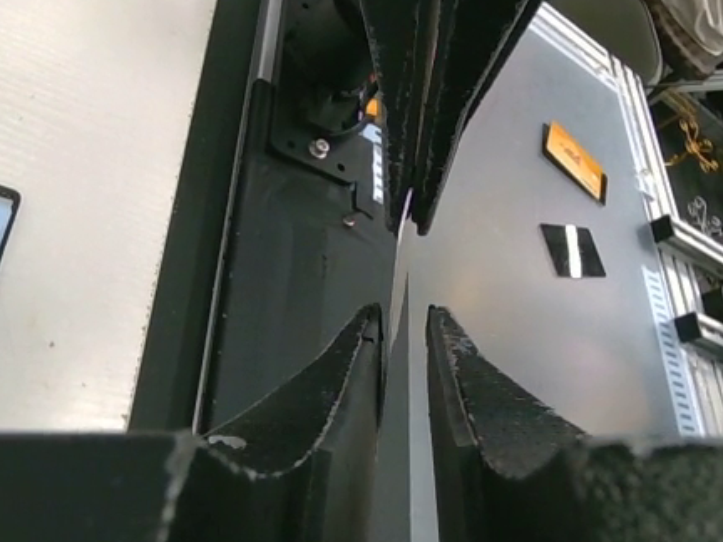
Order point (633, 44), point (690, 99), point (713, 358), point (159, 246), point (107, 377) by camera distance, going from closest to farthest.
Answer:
point (107, 377) → point (159, 246) → point (713, 358) → point (633, 44) → point (690, 99)

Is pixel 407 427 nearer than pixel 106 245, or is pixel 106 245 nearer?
pixel 106 245

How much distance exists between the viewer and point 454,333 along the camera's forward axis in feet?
0.40

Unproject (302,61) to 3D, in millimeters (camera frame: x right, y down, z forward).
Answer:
(-42, -149, 464)

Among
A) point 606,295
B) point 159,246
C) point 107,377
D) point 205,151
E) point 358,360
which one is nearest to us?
point 358,360

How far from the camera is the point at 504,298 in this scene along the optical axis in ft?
1.74

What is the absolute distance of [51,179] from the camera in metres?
0.34

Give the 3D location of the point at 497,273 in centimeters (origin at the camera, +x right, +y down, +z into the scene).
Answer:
(11.3, 0.2, 53.8)

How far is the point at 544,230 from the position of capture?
23.95 inches

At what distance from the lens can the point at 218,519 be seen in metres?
0.04

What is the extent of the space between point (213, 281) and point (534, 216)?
1.115 ft

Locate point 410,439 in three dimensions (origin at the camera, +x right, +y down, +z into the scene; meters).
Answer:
(0.031, 0.105, 0.413)

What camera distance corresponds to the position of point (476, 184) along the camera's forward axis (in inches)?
22.40

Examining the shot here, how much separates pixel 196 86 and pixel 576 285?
1.246 feet

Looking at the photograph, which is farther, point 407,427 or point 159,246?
point 407,427

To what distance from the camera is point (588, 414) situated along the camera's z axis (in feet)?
1.76

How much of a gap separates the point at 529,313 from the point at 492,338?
60 mm

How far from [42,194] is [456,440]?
1.038 feet

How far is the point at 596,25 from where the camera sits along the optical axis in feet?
3.64

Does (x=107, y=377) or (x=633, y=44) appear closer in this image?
(x=107, y=377)

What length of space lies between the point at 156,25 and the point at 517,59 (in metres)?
0.43

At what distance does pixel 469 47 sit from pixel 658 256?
0.69m

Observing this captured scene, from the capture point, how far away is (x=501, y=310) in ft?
1.71
